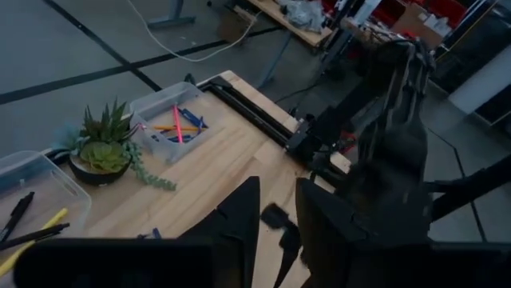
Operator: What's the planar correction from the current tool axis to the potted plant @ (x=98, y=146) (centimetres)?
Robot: 28.1 to the left, 9.4 down
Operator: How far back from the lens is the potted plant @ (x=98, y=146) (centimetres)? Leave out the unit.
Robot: 43.6
